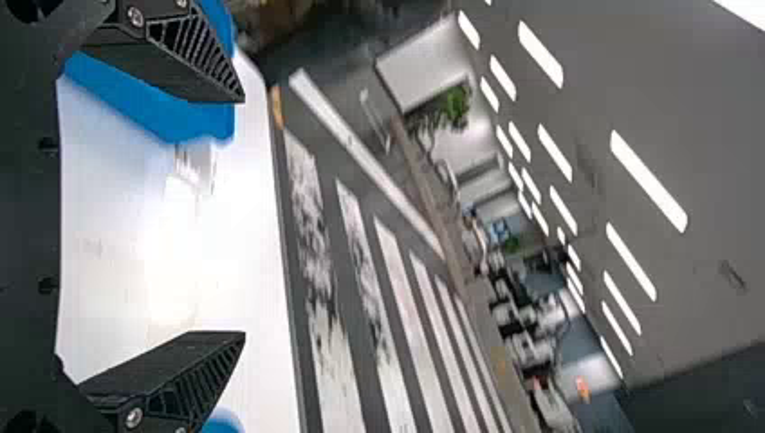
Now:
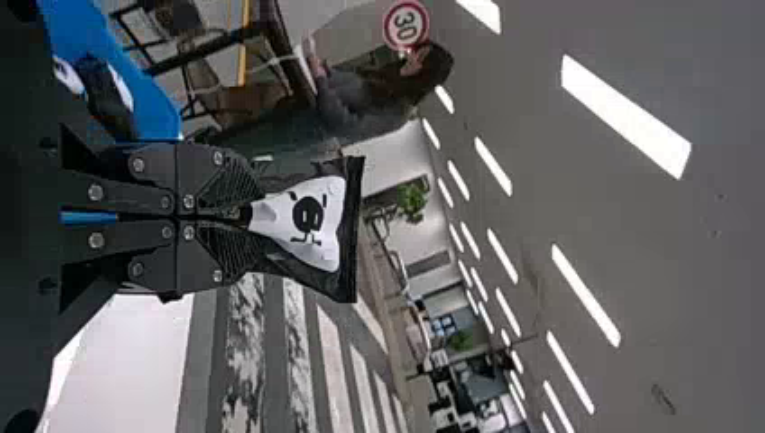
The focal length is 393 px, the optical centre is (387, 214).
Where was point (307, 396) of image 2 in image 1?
[376, 299]
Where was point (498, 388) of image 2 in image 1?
[556, 283]
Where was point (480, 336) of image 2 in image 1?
[535, 239]
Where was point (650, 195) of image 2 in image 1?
[730, 58]
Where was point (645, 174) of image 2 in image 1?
[724, 33]
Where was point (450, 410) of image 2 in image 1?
[509, 306]
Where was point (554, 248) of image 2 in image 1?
[614, 135]
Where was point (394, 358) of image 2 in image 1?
[451, 264]
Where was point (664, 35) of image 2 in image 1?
out of view
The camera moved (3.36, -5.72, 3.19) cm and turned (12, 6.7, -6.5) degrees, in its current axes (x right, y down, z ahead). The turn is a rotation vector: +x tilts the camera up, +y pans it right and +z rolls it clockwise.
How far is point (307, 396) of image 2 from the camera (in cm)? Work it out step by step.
In image 1: (376, 299)
Lens distortion: small
With the camera's turn undone = (376, 299) rotated by (-12, -6.7, 6.5) degrees = (312, 387)
Parallax in y = 387 - 396 = -9 px, too small to triangulate
Depth by eye ≈ 280.2 cm
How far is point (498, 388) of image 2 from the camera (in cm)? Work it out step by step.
In image 1: (556, 283)
Lens distortion: small
With the camera's turn undone = (556, 283) rotated by (-12, -6.7, 6.5) degrees = (499, 384)
Parallax in y = 384 - 388 = -4 px, too small to triangulate
Depth by eye ≈ 691.3 cm
